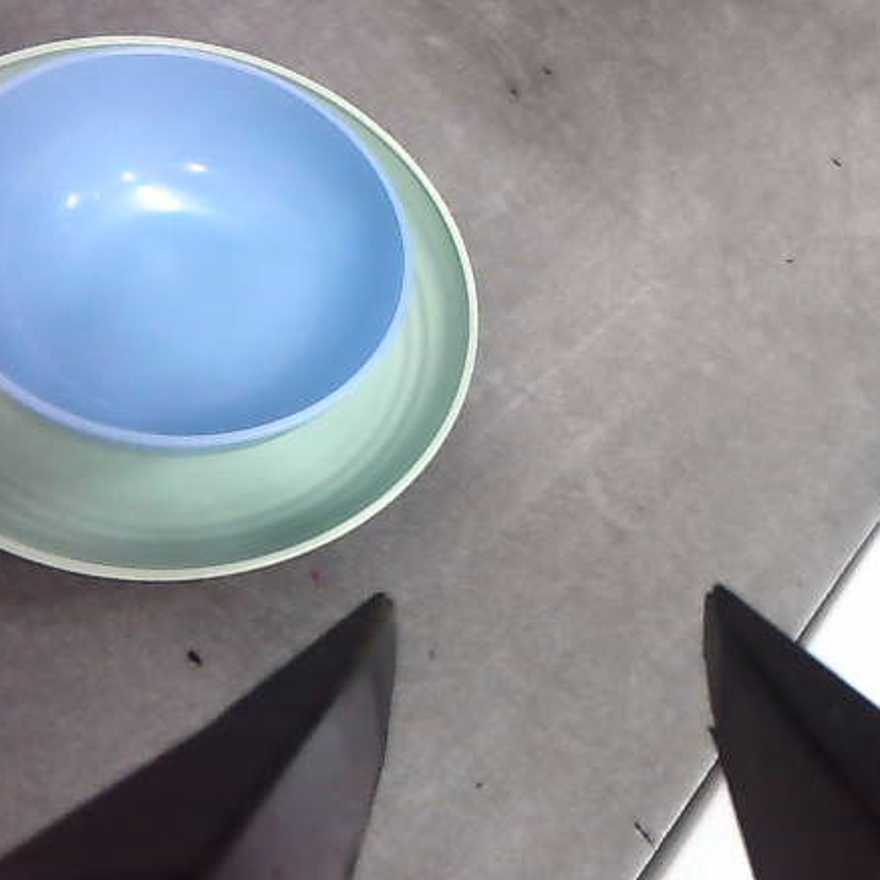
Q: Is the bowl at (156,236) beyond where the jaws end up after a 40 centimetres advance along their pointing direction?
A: No.
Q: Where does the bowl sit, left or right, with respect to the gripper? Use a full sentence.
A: Aligning the TCP with the bowl requires a shift to the left.
